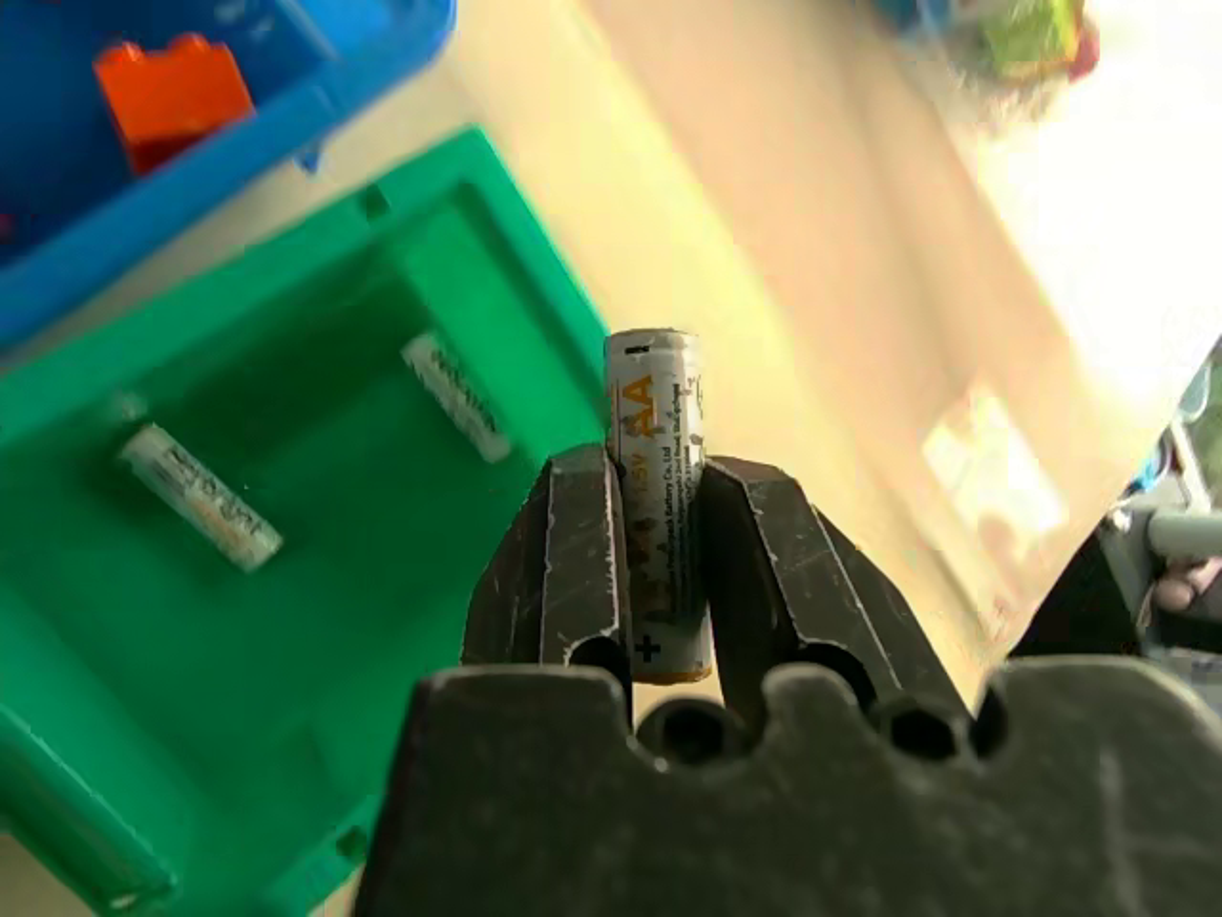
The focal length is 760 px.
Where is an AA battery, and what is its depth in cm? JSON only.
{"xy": [652, 394], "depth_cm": 10.3}
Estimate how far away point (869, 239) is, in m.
0.327
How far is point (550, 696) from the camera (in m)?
0.062
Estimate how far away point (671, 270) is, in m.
0.278
